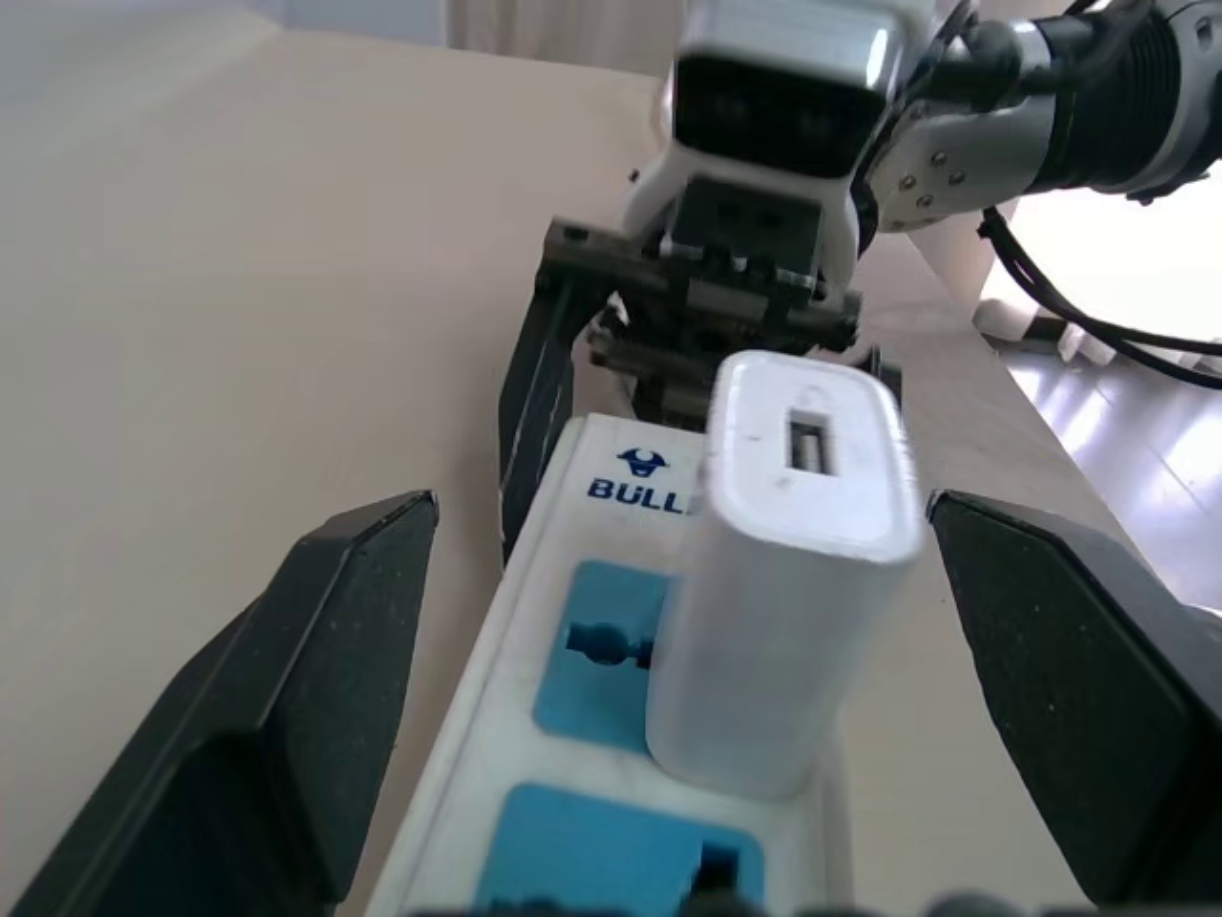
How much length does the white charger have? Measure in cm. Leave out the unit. 6.7
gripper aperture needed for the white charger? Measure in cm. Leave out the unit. 2.4
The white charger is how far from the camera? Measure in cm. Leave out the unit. 8.8
